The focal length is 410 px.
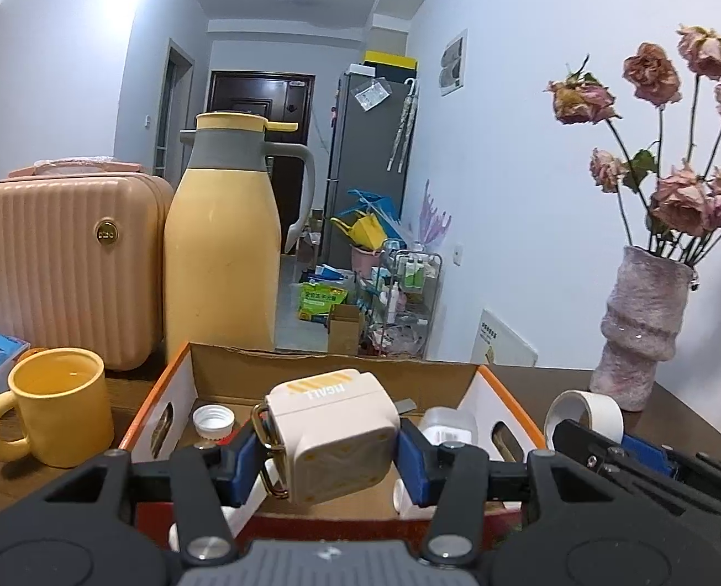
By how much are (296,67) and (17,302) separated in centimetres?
457.8

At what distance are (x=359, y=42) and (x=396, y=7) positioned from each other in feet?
3.909

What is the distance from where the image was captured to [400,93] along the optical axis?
2801mm

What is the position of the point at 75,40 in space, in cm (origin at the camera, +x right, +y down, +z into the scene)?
(-185.5, -177.7, 189.4)

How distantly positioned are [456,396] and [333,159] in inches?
106.67

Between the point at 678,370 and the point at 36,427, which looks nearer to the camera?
the point at 36,427

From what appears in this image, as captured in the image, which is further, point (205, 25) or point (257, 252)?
point (205, 25)

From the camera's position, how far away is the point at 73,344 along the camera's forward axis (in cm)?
40.4

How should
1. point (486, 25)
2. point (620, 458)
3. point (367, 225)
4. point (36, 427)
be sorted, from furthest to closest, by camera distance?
point (367, 225) > point (486, 25) > point (36, 427) > point (620, 458)

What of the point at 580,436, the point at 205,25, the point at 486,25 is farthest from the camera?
the point at 205,25

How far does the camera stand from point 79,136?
210.3 cm

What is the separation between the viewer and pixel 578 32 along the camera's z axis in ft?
3.132

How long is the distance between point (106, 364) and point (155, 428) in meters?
0.187

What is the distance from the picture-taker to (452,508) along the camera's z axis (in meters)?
0.071

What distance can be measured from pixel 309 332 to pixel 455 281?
1163mm

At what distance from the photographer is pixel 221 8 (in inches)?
130.95

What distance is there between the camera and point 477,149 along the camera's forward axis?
1768mm

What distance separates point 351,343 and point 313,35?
355.7 cm

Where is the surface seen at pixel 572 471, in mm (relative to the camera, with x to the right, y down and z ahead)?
(53, 42, 85)

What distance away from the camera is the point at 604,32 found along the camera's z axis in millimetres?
832

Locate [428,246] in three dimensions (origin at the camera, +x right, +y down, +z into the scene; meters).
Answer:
(0.391, -0.272, 2.351)

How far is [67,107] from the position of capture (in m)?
2.028

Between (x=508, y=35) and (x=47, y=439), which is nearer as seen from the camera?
(x=47, y=439)
